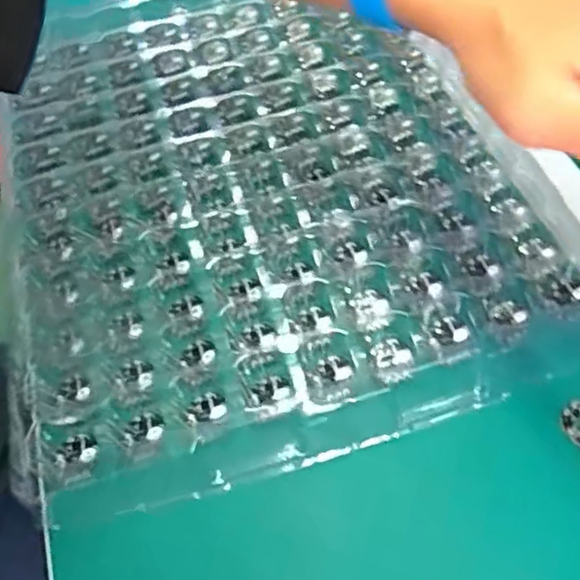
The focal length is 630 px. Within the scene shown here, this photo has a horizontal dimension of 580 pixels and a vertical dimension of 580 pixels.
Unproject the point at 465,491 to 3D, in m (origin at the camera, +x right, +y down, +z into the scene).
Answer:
(0.080, 0.092, 0.286)

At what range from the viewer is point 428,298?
331mm

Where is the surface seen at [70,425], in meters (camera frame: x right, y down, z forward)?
(-0.108, 0.066, 0.314)

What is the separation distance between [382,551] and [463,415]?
0.073m

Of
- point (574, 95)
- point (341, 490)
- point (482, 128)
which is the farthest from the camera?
point (482, 128)

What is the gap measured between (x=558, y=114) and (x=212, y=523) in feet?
0.731

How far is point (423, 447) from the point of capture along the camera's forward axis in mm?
296

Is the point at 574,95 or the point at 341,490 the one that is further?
the point at 341,490

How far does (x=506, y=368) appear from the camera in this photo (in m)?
0.309

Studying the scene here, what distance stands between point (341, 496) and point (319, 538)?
21 mm

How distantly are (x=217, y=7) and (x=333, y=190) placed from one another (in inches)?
7.23

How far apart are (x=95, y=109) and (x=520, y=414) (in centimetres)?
33.2

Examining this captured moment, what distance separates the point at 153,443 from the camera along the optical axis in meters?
0.306

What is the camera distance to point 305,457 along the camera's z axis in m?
0.297

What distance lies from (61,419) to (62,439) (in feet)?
0.033

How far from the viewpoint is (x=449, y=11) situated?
9.12 inches

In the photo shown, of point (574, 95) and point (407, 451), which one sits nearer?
point (574, 95)

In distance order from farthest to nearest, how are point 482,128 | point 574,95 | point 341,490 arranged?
1. point 482,128
2. point 341,490
3. point 574,95

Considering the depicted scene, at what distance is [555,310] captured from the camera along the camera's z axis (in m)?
0.321

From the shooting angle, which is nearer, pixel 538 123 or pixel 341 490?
pixel 538 123

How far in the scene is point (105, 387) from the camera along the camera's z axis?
12.77 inches

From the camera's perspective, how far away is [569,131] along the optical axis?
0.615 feet

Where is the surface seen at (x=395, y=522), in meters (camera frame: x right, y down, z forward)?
(0.048, 0.105, 0.285)
